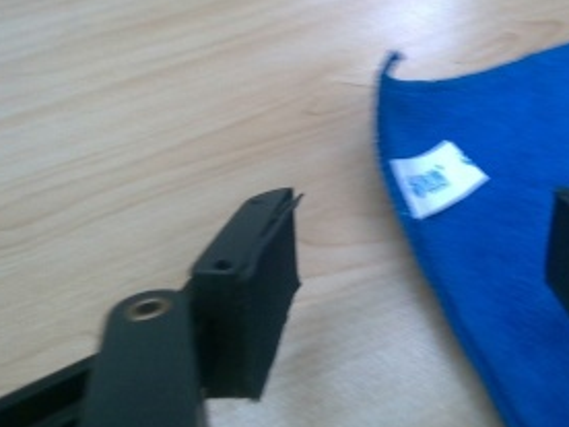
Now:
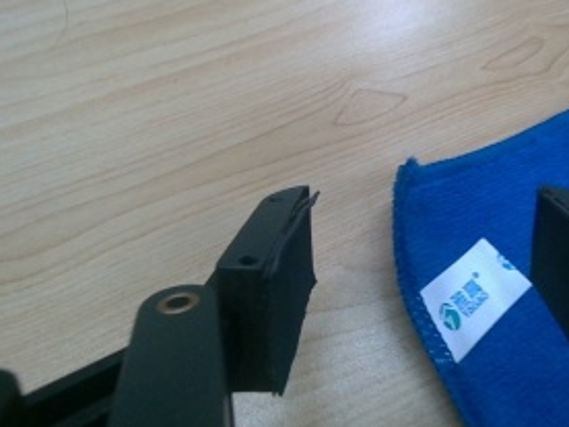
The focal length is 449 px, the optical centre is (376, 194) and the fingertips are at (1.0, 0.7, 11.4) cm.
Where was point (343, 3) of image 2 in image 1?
[328, 4]
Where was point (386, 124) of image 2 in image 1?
[355, 114]
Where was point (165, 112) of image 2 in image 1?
[153, 103]
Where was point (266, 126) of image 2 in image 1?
[243, 115]
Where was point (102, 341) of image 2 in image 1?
[72, 303]
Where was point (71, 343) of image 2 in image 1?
[47, 303]
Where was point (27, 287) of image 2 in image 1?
[12, 254]
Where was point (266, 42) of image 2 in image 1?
[252, 40]
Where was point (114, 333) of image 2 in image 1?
[84, 296]
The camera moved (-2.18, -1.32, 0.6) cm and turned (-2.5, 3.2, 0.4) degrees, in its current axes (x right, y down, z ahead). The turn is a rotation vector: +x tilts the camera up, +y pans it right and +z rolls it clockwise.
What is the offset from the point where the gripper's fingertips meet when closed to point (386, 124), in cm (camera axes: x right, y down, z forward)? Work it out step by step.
Same point in image 1: (355, 114)
Lens distortion: small
Corrected for the turn = (355, 114) rotated by (2.5, -3.2, -0.4) degrees = (329, 93)
Disparity in x = 329 − 386 = -57 px
Pixels from centre = 329 − 376 = -47 px
Depth = (focal length × move right − pixels from centre × move ahead) ÷ disparity = (449 × (-2.18) − (-47) × 0.6) ÷ (-57) = (-978.82 − (-28.2)) ÷ (-57) = -950.62 ÷ (-57) = 16.7 cm
Right of the camera = (x − centre x) × depth ÷ focal length = (386 − 376) × 16.7 ÷ 449 = 0.4 cm
Down from the camera = (y − centre y) × depth ÷ focal length = (124 − 194) × 16.7 ÷ 449 = -2.6 cm
Offset = (right, down, depth) − fingertips = (0.4, -2.6, 16.7) − (1.0, 0.7, 11.4) = (-0.6, -3.3, 5.3) cm
Is that point where the fingertips would close? no
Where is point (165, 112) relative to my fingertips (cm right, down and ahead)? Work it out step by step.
Same point in image 1: (153, 103)
Lens distortion: small
Corrected for the turn = (153, 103) rotated by (2.5, -3.2, -0.4) degrees = (118, 81)
Disparity in x = 118 − 165 = -47 px
Pixels from centre = 118 − 376 = -258 px
Depth = (focal length × move right − pixels from centre × move ahead) ÷ disparity = (449 × (-2.18) − (-258) × 0.6) ÷ (-47) = (-978.82 − (-154.8)) ÷ (-47) = -824.02 ÷ (-47) = 17.5 cm
Right of the camera = (x − centre x) × depth ÷ focal length = (165 − 376) × 17.5 ÷ 449 = -8.2 cm
Down from the camera = (y − centre y) × depth ÷ focal length = (112 − 194) × 17.5 ÷ 449 = -3.2 cm
Offset = (right, down, depth) − fingertips = (-8.2, -3.2, 17.5) − (1.0, 0.7, 11.4) = (-9.2, -3.9, 6.1) cm
Is that point where the fingertips would close? no
